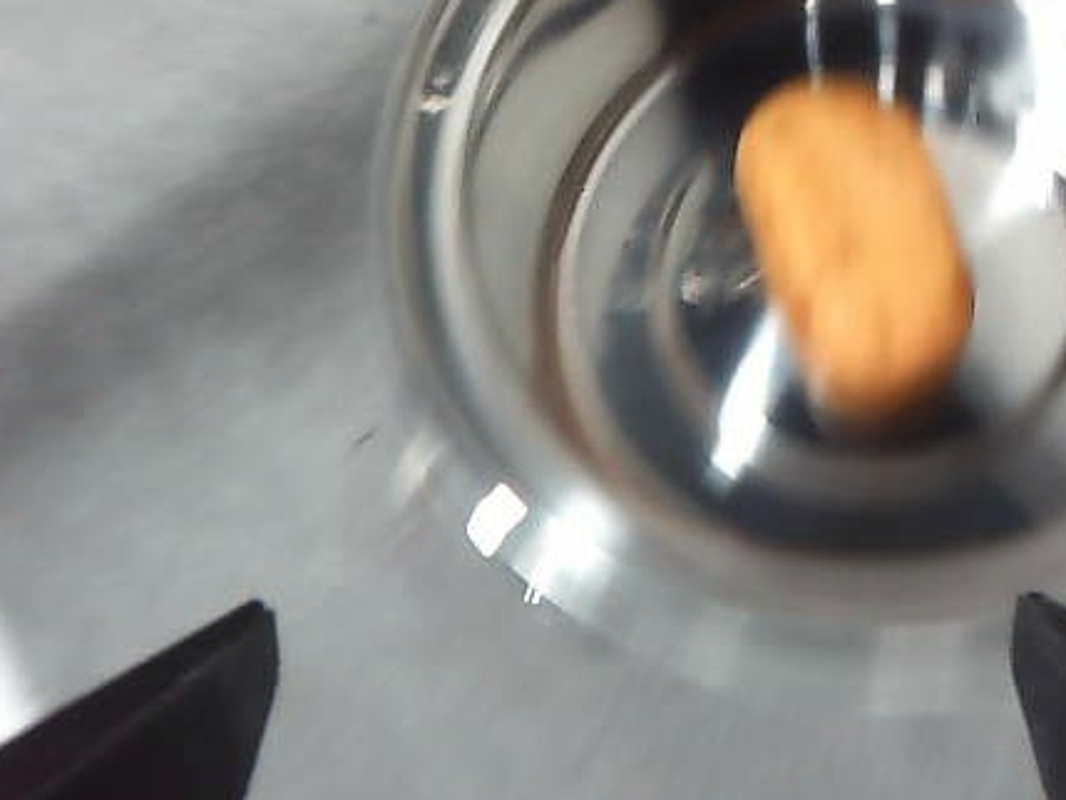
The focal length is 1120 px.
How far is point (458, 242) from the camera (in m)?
0.28
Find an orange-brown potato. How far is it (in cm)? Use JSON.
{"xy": [838, 182], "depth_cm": 29.2}
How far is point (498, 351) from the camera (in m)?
0.28
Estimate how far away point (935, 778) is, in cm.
33.6
